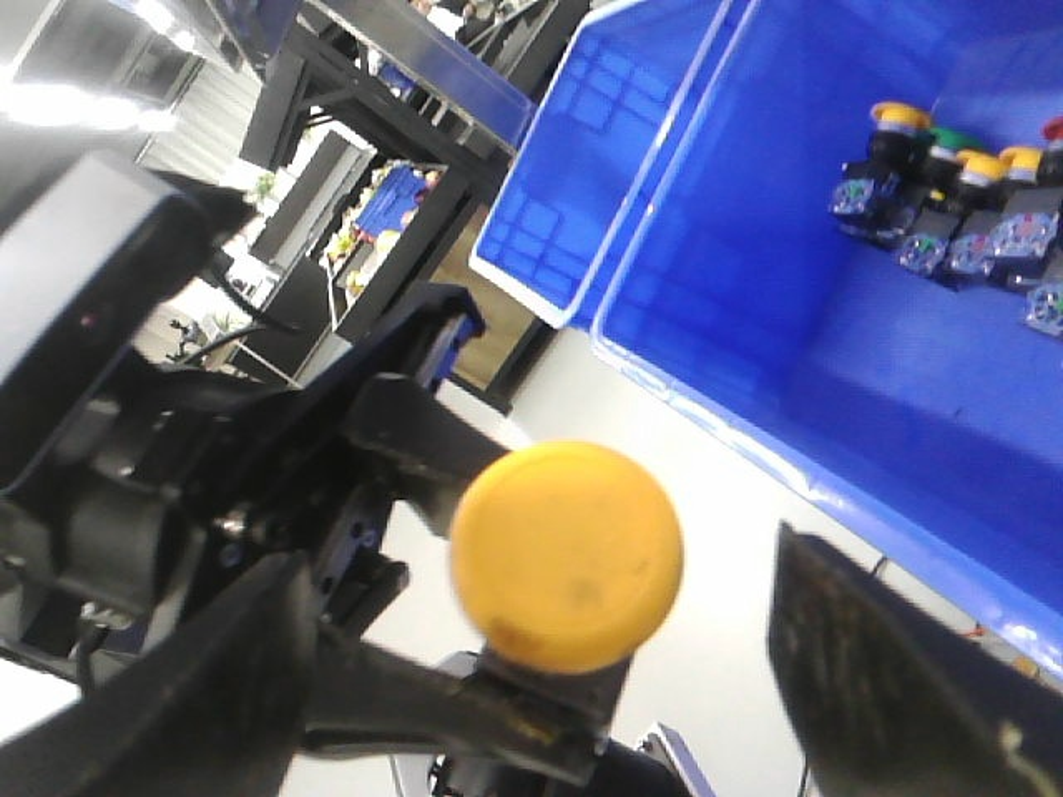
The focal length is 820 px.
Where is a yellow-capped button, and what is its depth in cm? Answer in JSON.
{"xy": [567, 540], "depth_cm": 13.2}
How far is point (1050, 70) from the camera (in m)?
0.51
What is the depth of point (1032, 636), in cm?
22.6
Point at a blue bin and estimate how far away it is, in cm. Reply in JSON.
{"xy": [899, 397], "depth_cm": 52.0}
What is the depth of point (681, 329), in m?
0.59
